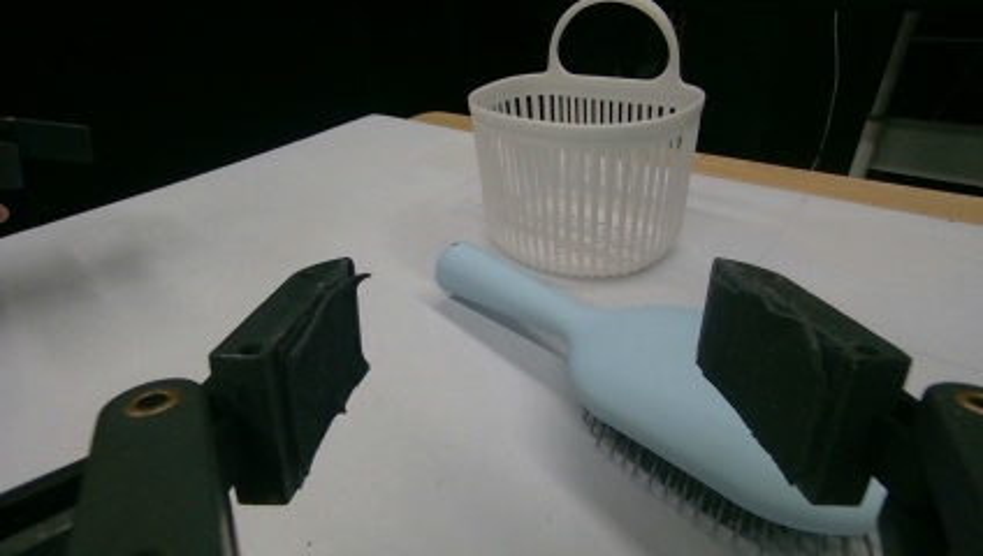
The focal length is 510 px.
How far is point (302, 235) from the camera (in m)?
0.380
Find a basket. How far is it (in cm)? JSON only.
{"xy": [585, 137], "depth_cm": 23.7}
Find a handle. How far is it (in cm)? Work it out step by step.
Pixel: (478, 276)
Edges: (503, 314), (522, 271)
Span in pixels = √((522 - 503)² + (314 - 271)²) = 47 px
Physical span ≈ 2.3 cm
Distance = focal length × physical span / span in pixels = 510 × 2.3 / 47 = 25.0 cm
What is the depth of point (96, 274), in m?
0.356
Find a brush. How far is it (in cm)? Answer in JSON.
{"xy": [659, 415], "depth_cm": 16.1}
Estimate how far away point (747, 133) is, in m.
1.487
